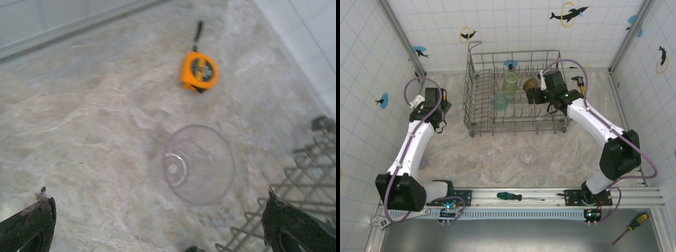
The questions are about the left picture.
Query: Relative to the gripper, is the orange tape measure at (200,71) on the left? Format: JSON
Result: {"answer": false}
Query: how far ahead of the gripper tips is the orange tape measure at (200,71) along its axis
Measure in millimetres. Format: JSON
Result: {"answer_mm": 275}
